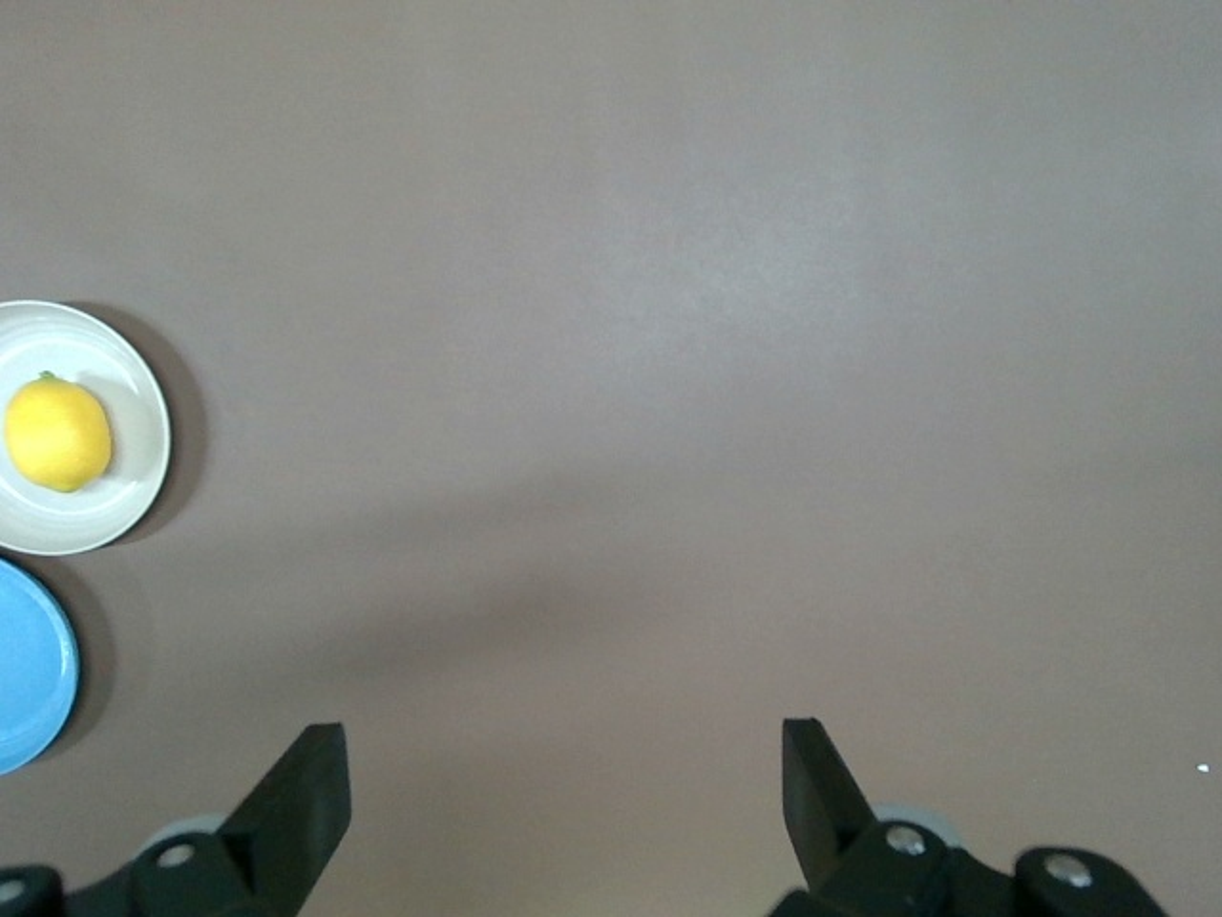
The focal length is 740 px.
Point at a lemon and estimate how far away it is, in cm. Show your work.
Location: (58, 430)
Edge pixels: (25, 387), (89, 482)
Apparent size = sqrt((89 - 25)^2 + (482 - 387)^2) = 115 px
True size: about 8.0 cm
Depth = focal length * true size / apparent size = 740 * 8.0 / 115 = 51.5 cm
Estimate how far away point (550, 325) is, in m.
0.580
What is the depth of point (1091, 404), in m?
0.585
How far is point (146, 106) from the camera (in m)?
0.561
